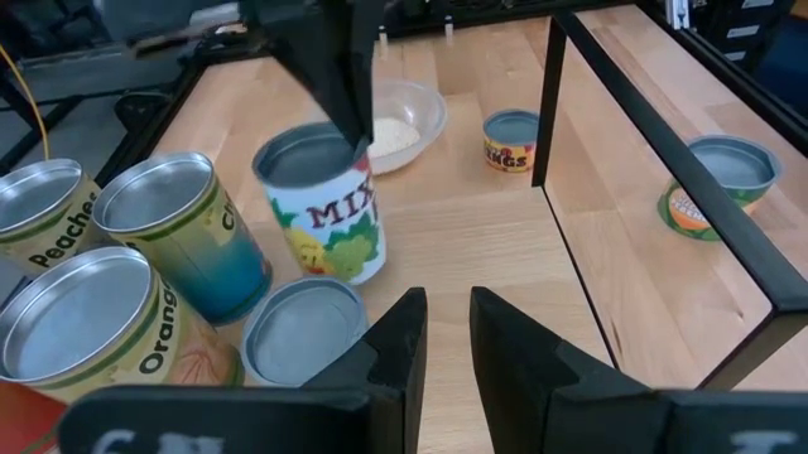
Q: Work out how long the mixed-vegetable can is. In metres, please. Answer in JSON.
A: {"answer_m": 0.105}
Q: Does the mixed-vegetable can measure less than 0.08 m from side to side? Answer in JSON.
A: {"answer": true}
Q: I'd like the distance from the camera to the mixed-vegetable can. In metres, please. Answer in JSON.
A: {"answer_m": 0.224}
